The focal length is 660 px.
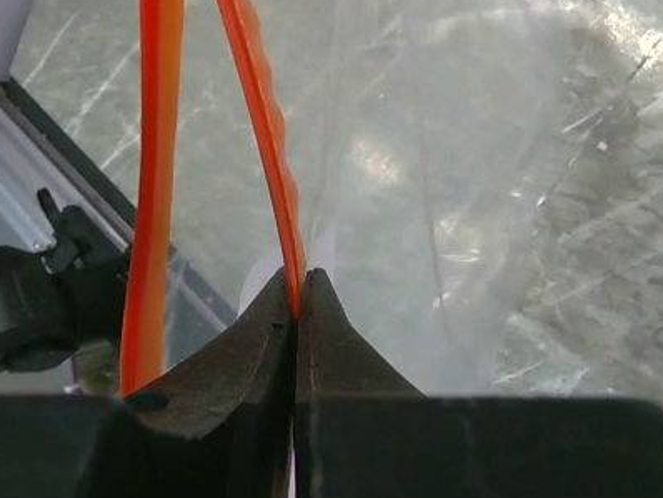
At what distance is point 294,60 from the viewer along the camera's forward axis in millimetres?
437

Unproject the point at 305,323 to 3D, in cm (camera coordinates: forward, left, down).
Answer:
(10.9, 0.4, 1.2)

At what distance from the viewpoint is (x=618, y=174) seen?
0.358 meters

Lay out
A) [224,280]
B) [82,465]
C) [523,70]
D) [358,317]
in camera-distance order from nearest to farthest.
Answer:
[82,465] → [523,70] → [358,317] → [224,280]

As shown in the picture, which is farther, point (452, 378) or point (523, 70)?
point (452, 378)

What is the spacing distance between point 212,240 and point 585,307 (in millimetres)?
284

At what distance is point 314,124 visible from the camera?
1.439ft

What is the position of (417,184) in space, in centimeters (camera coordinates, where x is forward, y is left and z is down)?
(42.3, -5.5, -4.2)

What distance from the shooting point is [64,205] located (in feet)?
2.006

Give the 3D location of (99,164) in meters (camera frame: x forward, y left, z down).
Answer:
(0.588, 0.211, -0.077)

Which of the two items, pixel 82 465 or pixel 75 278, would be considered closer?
pixel 82 465

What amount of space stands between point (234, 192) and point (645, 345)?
0.302 meters

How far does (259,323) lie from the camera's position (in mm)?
108

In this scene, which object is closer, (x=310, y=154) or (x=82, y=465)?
(x=82, y=465)

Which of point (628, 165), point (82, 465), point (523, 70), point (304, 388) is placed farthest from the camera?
point (523, 70)

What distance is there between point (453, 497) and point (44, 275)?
0.506 meters

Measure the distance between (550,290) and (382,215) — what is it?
0.118 metres

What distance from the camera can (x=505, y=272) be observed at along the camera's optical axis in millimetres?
399

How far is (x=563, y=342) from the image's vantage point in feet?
1.262

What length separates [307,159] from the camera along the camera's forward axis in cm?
43.9

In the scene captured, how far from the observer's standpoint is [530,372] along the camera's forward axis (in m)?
0.397

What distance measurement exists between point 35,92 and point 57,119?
4.4 cm

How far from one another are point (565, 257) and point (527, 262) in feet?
0.073
